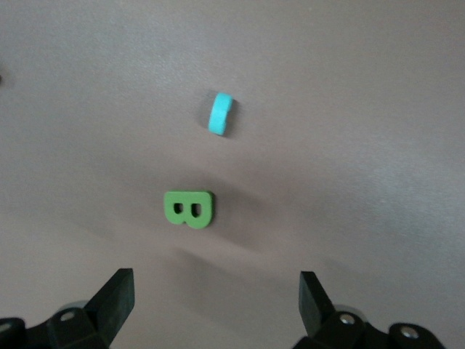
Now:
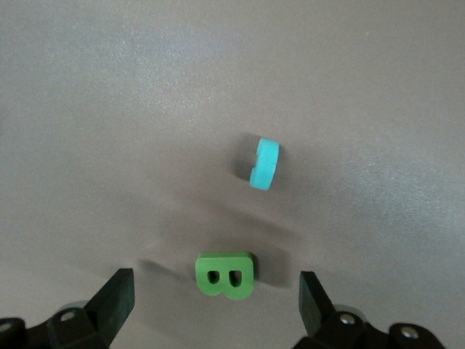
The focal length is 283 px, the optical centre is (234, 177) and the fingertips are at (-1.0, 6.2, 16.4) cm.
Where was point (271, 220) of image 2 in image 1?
[227, 163]
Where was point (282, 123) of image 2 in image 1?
[237, 79]
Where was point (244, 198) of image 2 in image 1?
[204, 142]
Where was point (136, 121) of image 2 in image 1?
[122, 77]
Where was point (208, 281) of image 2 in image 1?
[174, 212]
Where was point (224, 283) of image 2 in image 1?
[187, 213]
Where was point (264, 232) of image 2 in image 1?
[223, 174]
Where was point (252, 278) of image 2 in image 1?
[210, 210]
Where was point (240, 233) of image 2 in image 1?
[201, 173]
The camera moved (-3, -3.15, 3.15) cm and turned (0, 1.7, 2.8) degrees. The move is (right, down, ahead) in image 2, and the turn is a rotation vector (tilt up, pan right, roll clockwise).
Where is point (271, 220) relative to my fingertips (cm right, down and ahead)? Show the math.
Same point in image 1: (227, 163)
Lens distortion: small
With the camera's turn undone = (227, 163) rotated by (0, -1.7, -2.8) degrees = (218, 164)
Disparity in y = 164 − 220 = -56 px
Pixels from centre = 164 − 177 = -13 px
Depth = (focal length × move down − pixels from centre × move ahead) ÷ disparity = (283 × (-3.15) − (-13) × 3.15) ÷ (-56) = (-891.45 − (-40.95)) ÷ (-56) = -850.5 ÷ (-56) = 15.2 cm
Right of the camera = (x − centre x) × depth ÷ focal length = (271 − 234) × 15.2 ÷ 283 = 2.0 cm
Down from the camera = (y − centre y) × depth ÷ focal length = (220 − 177) × 15.2 ÷ 283 = 2.3 cm
From the fingertips = (right, down, depth) − fingertips = (2.0, 2.3, 15.2) − (-1.0, 6.2, 16.4) = (3.0, -3.9, -1.2) cm
Would closing now pinch that exact spot? no
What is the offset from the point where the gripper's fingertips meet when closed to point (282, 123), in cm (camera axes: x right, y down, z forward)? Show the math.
Same point in image 1: (237, 79)
Lens distortion: small
With the camera's turn undone = (237, 79) rotated by (0, -1.7, -2.8) degrees = (224, 79)
Disparity in x = 224 − 282 = -58 px
Pixels from centre = 224 − 234 = -10 px
Depth = (focal length × move right − pixels from centre × move ahead) ÷ disparity = (283 × (-3) − (-10) × 3.15) ÷ (-58) = (-849 − (-31.5)) ÷ (-58) = -817.5 ÷ (-58) = 14.1 cm
Right of the camera = (x − centre x) × depth ÷ focal length = (282 − 234) × 14.1 ÷ 283 = 2.4 cm
Down from the camera = (y − centre y) × depth ÷ focal length = (123 − 177) × 14.1 ÷ 283 = -2.7 cm
From the fingertips = (right, down, depth) − fingertips = (2.4, -2.7, 14.1) − (-1.0, 6.2, 16.4) = (3.4, -8.9, -2.3) cm
Would closing now pinch that exact spot? no
